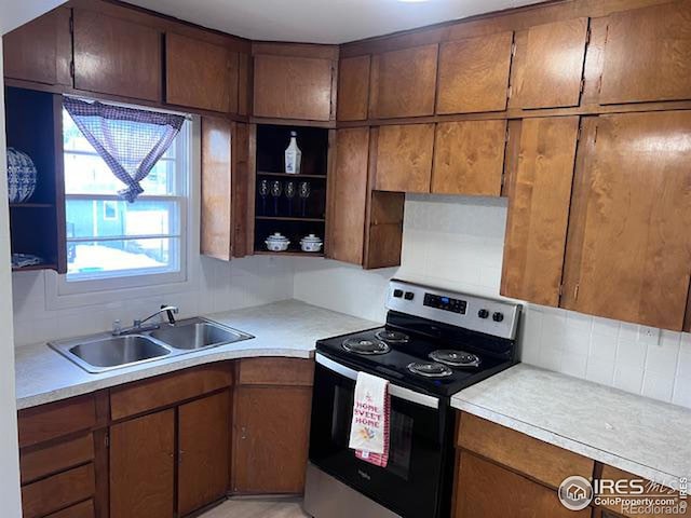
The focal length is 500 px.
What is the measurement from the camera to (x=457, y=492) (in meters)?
2.02

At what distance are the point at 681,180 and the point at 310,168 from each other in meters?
1.95

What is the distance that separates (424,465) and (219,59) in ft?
7.08

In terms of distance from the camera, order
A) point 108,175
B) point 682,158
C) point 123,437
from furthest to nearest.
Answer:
point 108,175
point 123,437
point 682,158

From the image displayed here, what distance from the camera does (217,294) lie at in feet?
10.0

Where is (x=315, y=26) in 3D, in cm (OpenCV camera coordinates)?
(-14, -111, 239)

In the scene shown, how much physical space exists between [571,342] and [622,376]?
23cm

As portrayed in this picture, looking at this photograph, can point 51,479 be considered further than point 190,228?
No

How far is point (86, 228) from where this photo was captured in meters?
2.51

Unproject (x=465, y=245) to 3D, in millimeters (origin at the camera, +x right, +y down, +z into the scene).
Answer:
(619, -69, 2566)

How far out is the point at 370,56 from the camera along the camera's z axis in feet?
8.36

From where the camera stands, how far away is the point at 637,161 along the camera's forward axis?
5.79 feet

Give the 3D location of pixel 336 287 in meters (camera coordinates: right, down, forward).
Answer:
(-0.06, 0.18, 3.21)

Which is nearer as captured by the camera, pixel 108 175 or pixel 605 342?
pixel 605 342

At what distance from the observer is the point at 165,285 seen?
280 cm

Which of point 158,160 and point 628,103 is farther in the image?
point 158,160

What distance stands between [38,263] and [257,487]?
152 cm

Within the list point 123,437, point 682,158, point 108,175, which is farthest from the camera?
point 108,175

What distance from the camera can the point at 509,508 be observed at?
1.86 m

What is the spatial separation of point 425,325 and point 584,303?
888 mm

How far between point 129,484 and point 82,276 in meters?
1.01

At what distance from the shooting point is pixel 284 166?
300 cm

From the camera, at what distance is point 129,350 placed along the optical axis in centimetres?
252
